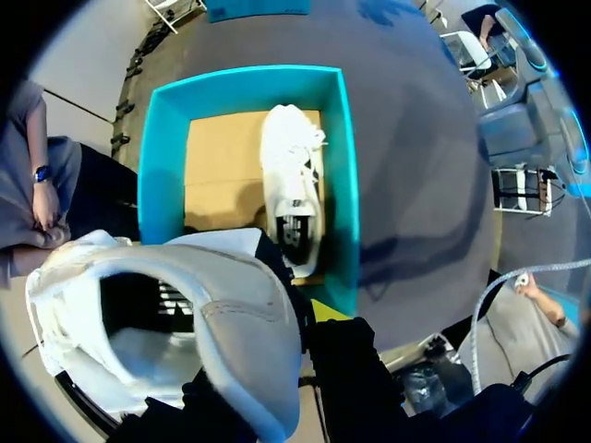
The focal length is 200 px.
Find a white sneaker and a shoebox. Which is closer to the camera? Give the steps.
White sneaker: at (292, 140), depth ≈ 27.5 cm
Shoebox: at (199, 165), depth ≈ 34.3 cm
Comparison: 27.5 < 34.3
Answer: white sneaker
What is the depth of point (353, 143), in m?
0.227
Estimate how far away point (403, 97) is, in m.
0.365
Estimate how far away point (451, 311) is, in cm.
42.8
